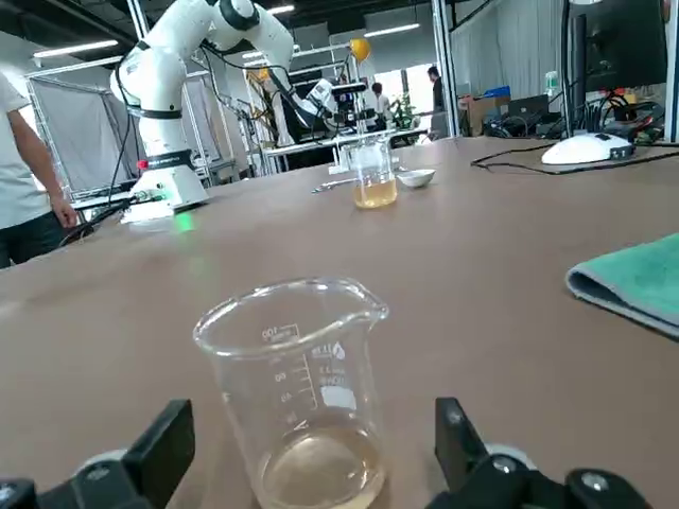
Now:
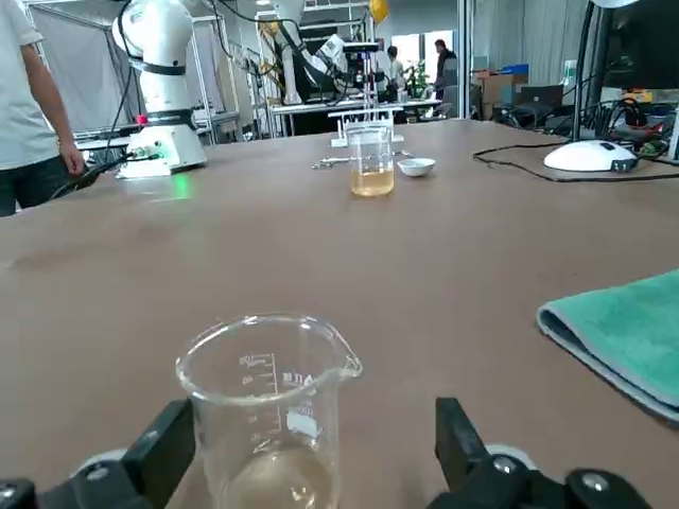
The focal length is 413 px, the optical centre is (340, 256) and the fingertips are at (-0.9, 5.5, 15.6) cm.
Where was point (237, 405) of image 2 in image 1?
[264, 353]
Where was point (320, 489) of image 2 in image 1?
[368, 454]
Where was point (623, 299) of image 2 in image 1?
[657, 252]
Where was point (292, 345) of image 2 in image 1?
[314, 312]
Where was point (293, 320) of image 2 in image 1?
[308, 285]
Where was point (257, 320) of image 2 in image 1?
[269, 291]
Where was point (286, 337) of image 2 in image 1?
[307, 305]
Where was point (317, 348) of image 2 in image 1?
[341, 307]
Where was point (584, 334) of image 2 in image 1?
[620, 289]
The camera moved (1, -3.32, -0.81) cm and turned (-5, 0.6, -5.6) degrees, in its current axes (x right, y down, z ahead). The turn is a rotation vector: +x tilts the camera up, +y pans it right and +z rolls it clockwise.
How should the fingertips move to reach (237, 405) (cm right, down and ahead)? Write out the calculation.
Match in image 1: (264, 353)
Lens distortion: small
With the camera's turn undone = (264, 353) rotated by (5, -0.6, 5.6) degrees = (254, 308)
Disparity in y = 308 - 405 = -97 px
Pixels from centre = 308 - 256 = 52 px
Depth = (focal length * move down - pixels from centre * move ahead) / disparity = (413 * (-3.32) - 52 * (-0.81)) / (-97) = (-1371.16 - (-42.12)) / (-97) = -1329.04 / (-97) = 13.7 cm
Right of the camera = (x - centre x) * depth / focal length = (237 - 340) * 13.7 / 413 = -3.4 cm
Down from the camera = (y - centre y) * depth / focal length = (405 - 256) * 13.7 / 413 = 4.9 cm
Offset = (right, down, depth) - fingertips = (-3.4, 4.9, 13.7) - (-0.9, 5.5, 15.6) = (-2.5, -0.6, -1.9) cm
Would closing now pinch that exact spot? maybe
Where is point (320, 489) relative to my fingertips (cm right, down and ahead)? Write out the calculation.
Match in image 1: (368, 454)
Lens distortion: small
With the camera's turn undone = (368, 454) rotated by (5, -0.6, 5.6) degrees = (346, 413)
Disparity in y = 413 - 489 = -76 px
Pixels from centre = 413 - 256 = 157 px
Depth = (focal length * move down - pixels from centre * move ahead) / disparity = (413 * (-3.32) - 157 * (-0.81)) / (-76) = (-1371.16 - (-127.17)) / (-76) = -1243.99 / (-76) = 16.4 cm
Right of the camera = (x - centre x) * depth / focal length = (320 - 340) * 16.4 / 413 = -0.8 cm
Down from the camera = (y - centre y) * depth / focal length = (489 - 256) * 16.4 / 413 = 9.3 cm
Offset = (right, down, depth) - fingertips = (-0.8, 9.3, 16.4) - (-0.9, 5.5, 15.6) = (0.1, 3.8, 0.8) cm
Would closing now pinch that exact spot? no
